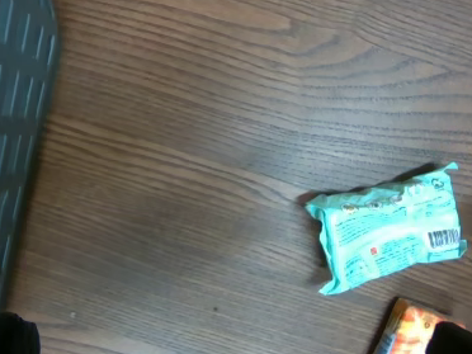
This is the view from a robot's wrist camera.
In a 180-degree rotated copy of this photo, is the gripper to the right of the barcode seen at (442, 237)? Yes
Relative to the gripper in the camera image, which side does the teal packet seen at (391, 225) occupy, left or right? Right
Which way should the barcode be pushed to move it toward the nearest side edge of the photo, left or right? Right
